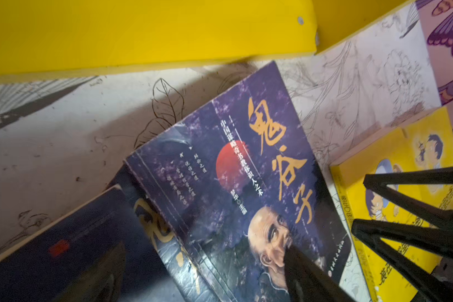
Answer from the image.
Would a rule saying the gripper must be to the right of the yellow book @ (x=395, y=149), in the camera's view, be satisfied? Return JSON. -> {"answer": "no"}
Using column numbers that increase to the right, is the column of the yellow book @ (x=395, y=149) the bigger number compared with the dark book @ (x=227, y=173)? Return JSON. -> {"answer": "yes"}
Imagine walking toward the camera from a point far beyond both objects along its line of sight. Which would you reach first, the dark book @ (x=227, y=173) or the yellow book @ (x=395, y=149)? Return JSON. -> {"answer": "the yellow book"}
